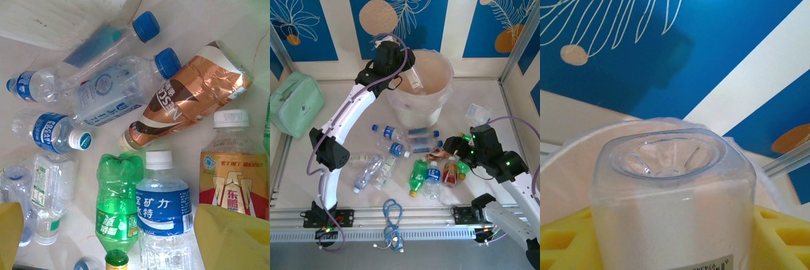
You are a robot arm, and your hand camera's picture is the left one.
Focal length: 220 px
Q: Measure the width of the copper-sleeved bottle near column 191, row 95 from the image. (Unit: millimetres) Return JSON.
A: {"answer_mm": 53}
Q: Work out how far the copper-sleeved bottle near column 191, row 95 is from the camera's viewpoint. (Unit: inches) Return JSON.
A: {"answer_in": 8.3}
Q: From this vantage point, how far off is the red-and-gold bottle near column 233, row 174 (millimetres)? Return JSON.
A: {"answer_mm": 193}
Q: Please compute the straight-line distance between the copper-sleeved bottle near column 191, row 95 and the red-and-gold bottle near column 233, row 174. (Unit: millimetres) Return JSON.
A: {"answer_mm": 80}
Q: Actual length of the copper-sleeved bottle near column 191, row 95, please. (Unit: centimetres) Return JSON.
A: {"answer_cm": 14.6}
